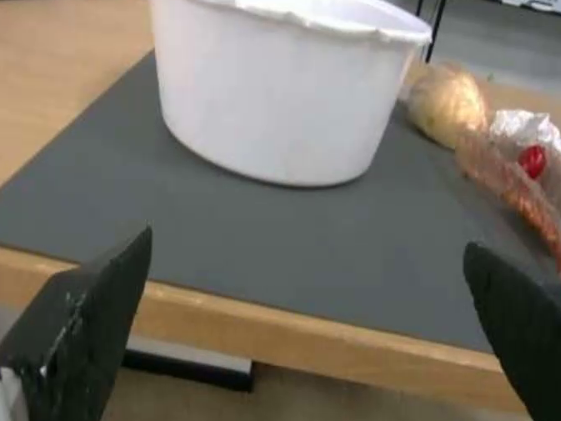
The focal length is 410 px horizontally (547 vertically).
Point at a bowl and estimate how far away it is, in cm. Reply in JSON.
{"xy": [283, 77], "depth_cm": 25.9}
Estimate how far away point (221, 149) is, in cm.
29.5
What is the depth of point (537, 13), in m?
2.734
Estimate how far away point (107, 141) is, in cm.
30.6
